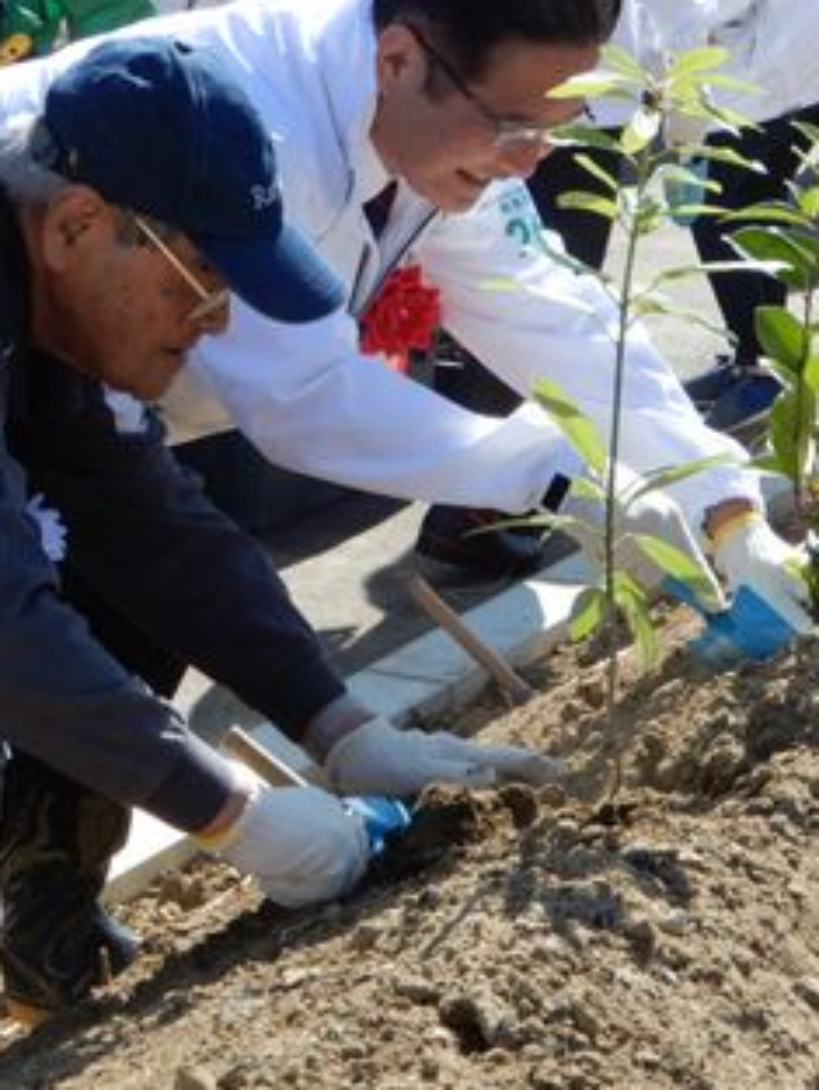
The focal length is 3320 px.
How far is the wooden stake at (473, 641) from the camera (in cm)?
551.6
